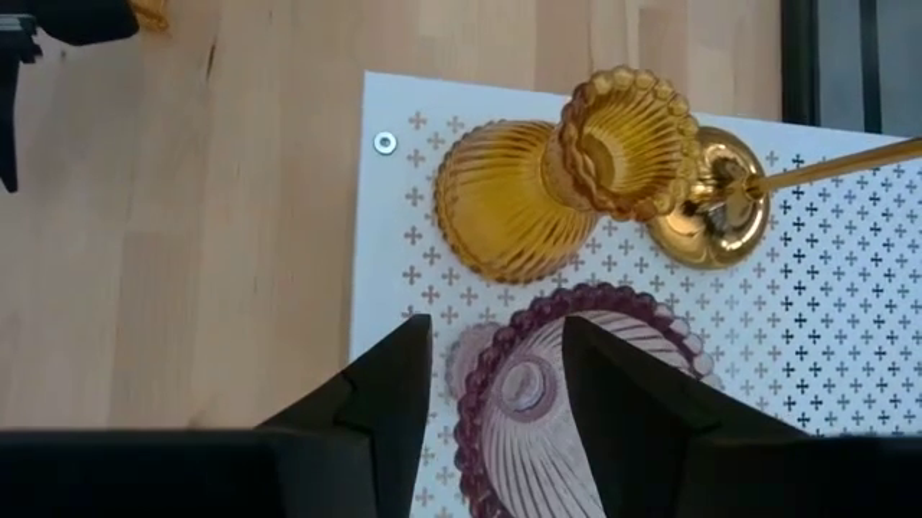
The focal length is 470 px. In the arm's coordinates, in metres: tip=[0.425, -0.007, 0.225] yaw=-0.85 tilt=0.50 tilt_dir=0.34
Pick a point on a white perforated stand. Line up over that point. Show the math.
White perforated stand: at (852, 359)
Going straight down, the gripper lands at: (444, 321)
Gap right in the picture ~ 0.207 m
Gap up in the picture ~ -0.020 m
Picture right, in the arm's axes = (cos(yaw), sin(yaw)) = (cos(-0.85), sin(-0.85)) = (0.660, -0.751)
Picture up, in the arm's axes = (-sin(yaw), cos(yaw)) = (0.751, 0.660)
Move = gap right * picture right + gap up * picture up = 0.207 * (0.660, -0.751) + (-0.020) * (0.751, 0.660) = (0.122, -0.169) m
Target = tip + move = (0.425, -0.007) + (0.122, -0.169) = (0.547, -0.176) m
Length of the move = sqrt(0.122**2 + (-0.169)**2) = 0.208 m
Lined up before the move (within 0.02 m)? 0.208 >= 0.02, so no
